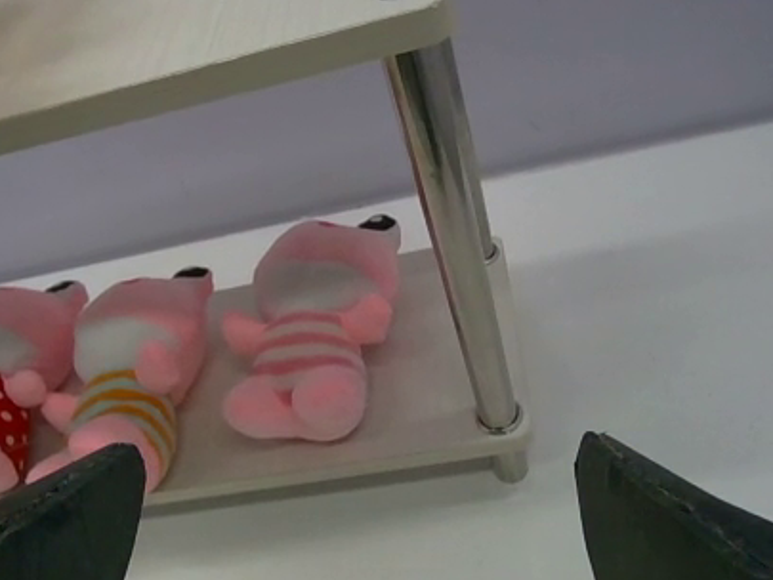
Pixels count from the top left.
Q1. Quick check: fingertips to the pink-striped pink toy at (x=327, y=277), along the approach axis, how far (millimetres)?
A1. roughly 286 millimetres

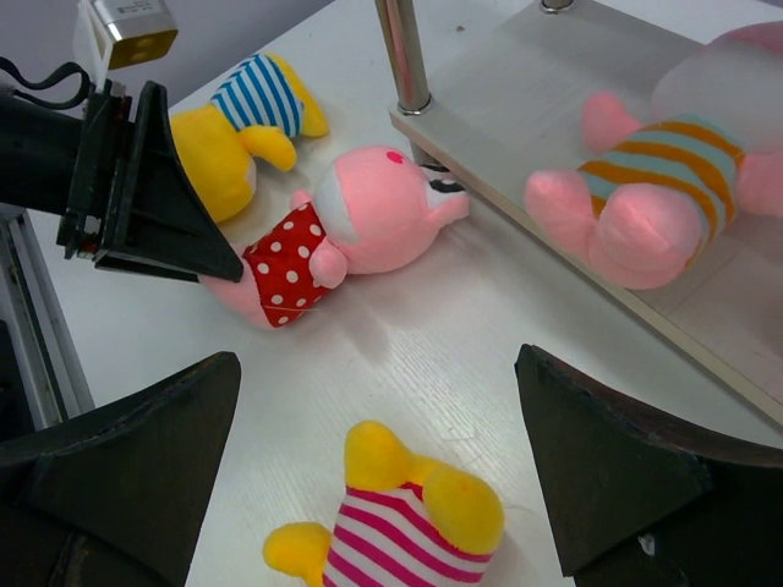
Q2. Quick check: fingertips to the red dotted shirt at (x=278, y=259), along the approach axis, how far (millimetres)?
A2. roughly 152 millimetres

